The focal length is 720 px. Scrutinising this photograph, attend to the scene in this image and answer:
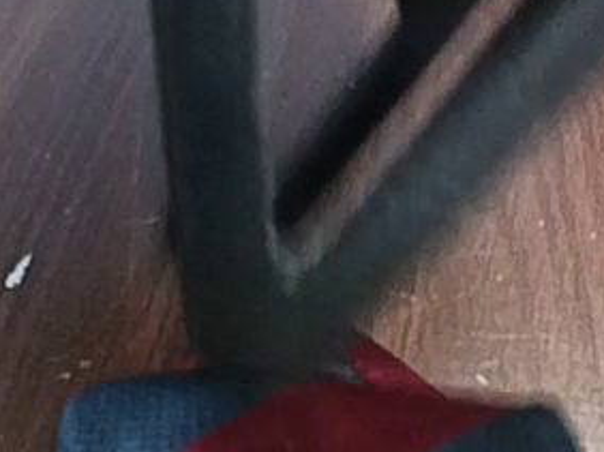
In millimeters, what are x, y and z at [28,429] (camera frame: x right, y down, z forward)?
(-51, 37, 124)

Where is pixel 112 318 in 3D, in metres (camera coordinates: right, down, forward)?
(-0.038, 0.018, 0.139)

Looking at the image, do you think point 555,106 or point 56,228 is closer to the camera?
point 555,106

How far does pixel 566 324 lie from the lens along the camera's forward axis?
14.3cm

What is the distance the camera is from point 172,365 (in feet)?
0.439

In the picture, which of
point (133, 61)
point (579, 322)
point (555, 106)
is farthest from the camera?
point (133, 61)

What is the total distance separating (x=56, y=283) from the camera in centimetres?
14.3

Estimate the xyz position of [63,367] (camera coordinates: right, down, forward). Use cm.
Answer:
(-4.6, 2.7, 13.2)

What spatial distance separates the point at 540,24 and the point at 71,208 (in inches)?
4.60

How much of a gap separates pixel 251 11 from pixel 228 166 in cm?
1.5

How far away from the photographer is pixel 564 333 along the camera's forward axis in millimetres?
142

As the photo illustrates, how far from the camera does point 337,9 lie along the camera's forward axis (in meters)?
0.201

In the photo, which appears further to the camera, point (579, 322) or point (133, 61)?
point (133, 61)

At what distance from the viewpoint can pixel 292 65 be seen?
0.185m

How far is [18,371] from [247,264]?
79 mm

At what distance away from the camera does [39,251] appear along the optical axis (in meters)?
0.148

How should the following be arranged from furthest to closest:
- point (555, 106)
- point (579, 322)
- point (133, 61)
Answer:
point (133, 61) → point (579, 322) → point (555, 106)

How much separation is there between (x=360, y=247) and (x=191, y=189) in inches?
0.73

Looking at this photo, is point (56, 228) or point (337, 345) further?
point (56, 228)

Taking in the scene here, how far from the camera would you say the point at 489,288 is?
14.8 centimetres

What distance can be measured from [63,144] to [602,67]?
13.3 centimetres

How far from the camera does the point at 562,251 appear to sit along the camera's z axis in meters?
0.155

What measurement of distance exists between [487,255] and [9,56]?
0.136 meters
